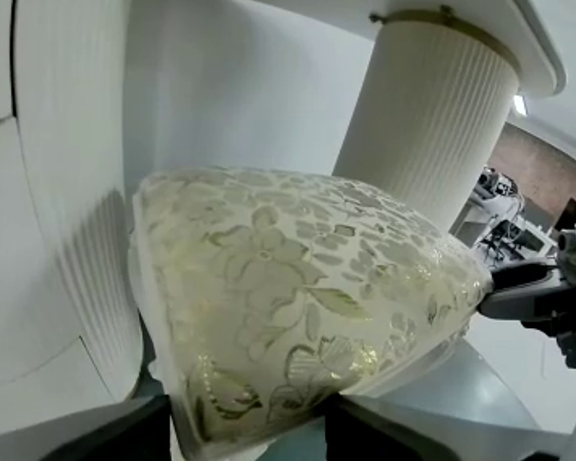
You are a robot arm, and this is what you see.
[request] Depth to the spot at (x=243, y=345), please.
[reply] approximately 3 in
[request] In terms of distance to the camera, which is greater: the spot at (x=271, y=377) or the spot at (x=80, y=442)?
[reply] the spot at (x=271, y=377)
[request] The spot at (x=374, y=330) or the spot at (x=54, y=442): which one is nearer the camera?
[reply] the spot at (x=54, y=442)
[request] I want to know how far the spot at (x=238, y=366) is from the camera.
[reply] approximately 3 in
